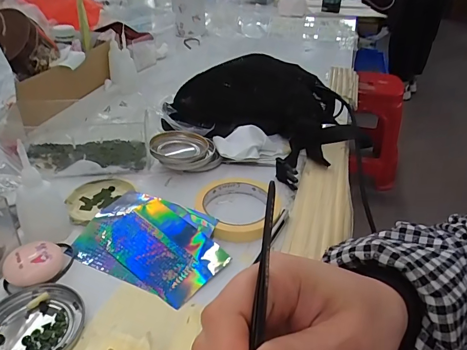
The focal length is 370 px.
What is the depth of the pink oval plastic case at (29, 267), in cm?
34.1
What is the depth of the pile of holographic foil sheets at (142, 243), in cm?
38.0
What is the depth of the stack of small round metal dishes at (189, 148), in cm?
51.2
